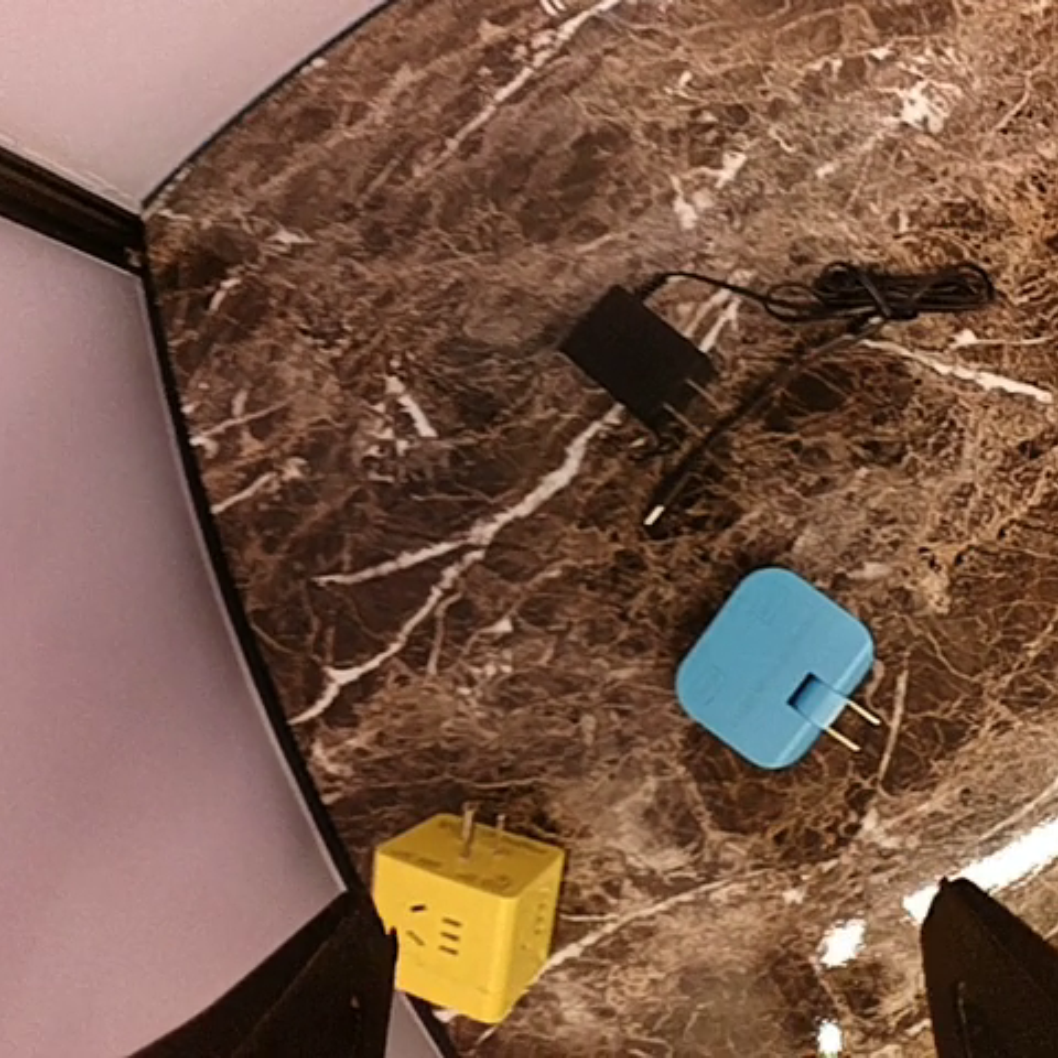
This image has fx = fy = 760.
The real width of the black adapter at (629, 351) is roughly 0.034 meters.
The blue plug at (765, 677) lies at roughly 0.269 meters from the camera.
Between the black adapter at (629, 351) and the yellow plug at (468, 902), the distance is 0.211 meters.
